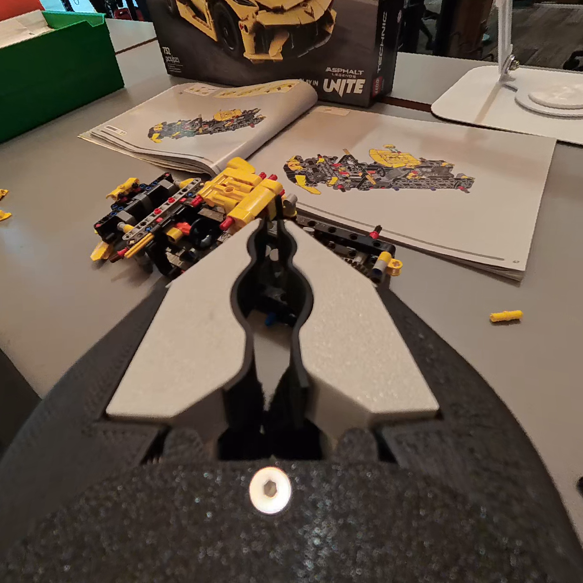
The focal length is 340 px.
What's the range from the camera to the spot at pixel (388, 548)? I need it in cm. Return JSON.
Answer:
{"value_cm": 4.8}
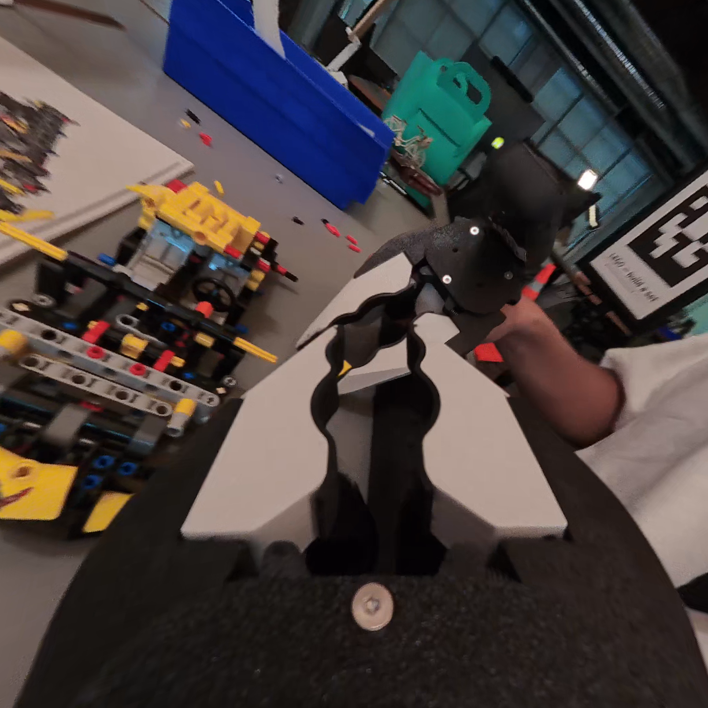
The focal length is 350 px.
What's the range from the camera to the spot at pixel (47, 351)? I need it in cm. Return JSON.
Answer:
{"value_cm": 15.0}
